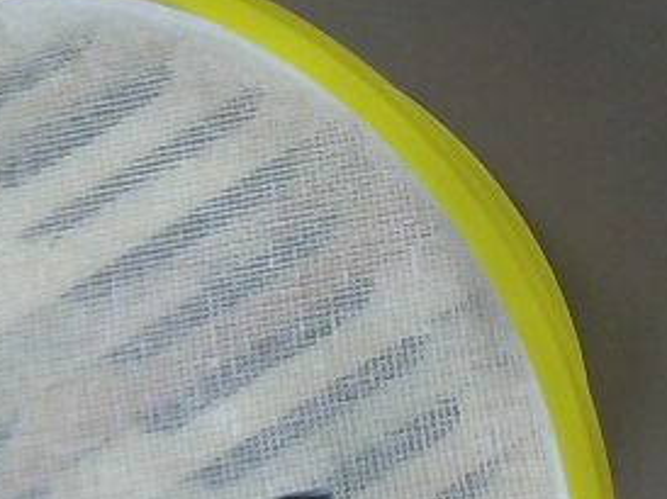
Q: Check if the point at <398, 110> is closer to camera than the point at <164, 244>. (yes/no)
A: Yes.
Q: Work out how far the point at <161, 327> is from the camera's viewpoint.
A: 22.0 centimeters.
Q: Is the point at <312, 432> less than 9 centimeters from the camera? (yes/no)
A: No.
